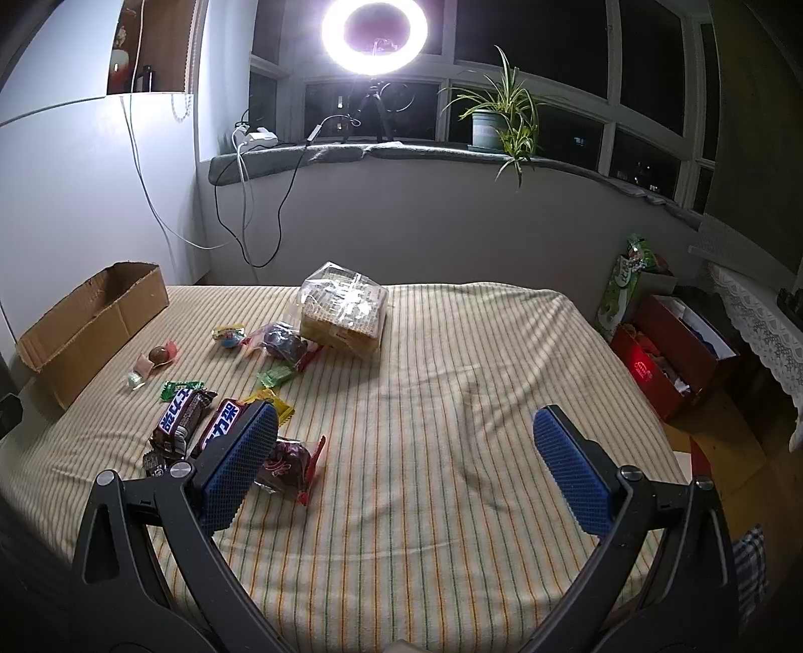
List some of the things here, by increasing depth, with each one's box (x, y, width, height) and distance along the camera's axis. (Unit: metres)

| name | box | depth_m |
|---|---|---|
| red plastic snack package | [254, 436, 72, 71] | 0.173 |
| chocolate bar | [150, 388, 66, 74] | 0.183 |
| chocolate bar | [190, 399, 55, 60] | 0.214 |
| green candy | [160, 381, 45, 21] | 0.242 |
| yellow candy wrapper | [241, 388, 54, 38] | 0.245 |
| brown round candy | [148, 346, 22, 19] | 0.266 |
| green candy | [256, 364, 40, 24] | 0.273 |
| clear plastic bread package | [292, 262, 96, 97] | 0.304 |
| potted spider plant | [444, 46, 98, 141] | 0.519 |
| white power strip | [234, 127, 45, 26] | 0.664 |
| red box | [610, 325, 81, 95] | 0.680 |
| cardboard box | [593, 256, 84, 87] | 0.701 |

